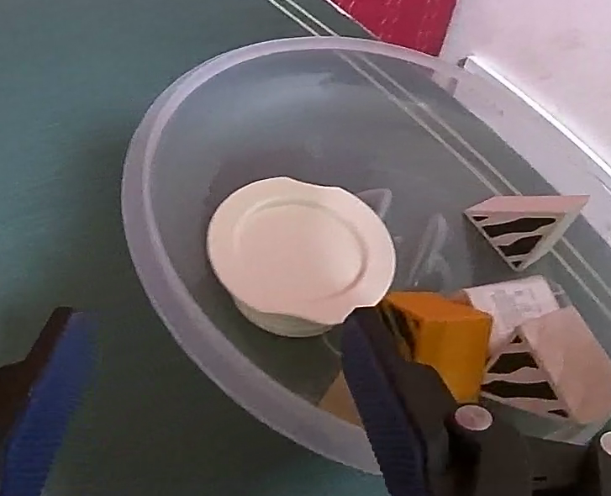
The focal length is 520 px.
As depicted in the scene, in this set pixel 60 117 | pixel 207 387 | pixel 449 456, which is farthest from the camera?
pixel 60 117

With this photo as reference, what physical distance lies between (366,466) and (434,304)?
0.072 m

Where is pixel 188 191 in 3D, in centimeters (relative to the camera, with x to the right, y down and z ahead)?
(-4.5, -2.2, 19.4)

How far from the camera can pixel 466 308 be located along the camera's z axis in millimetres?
180

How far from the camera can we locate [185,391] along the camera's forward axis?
163 mm

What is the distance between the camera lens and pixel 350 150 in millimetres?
254

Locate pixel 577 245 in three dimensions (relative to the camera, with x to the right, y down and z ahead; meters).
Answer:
(0.146, 0.003, 0.249)

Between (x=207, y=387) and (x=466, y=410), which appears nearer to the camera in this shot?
(x=466, y=410)

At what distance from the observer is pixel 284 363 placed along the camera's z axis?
174 mm

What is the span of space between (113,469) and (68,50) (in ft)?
0.782

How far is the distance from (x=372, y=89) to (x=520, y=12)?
654 millimetres

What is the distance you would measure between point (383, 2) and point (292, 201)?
2.096ft

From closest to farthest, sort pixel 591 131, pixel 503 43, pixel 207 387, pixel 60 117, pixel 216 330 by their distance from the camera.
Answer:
1. pixel 216 330
2. pixel 207 387
3. pixel 60 117
4. pixel 591 131
5. pixel 503 43

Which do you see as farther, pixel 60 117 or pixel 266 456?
pixel 60 117

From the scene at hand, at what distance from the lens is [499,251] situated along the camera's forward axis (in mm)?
234

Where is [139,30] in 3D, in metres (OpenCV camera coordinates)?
(-0.103, -0.137, 0.295)

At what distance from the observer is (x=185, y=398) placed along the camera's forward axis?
0.161 metres

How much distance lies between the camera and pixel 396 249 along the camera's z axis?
0.220m

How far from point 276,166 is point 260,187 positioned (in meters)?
0.042

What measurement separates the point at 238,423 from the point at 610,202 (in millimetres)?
200

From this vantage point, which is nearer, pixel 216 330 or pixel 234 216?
pixel 216 330

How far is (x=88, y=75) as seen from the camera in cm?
25.5

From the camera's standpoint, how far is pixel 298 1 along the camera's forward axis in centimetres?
36.6
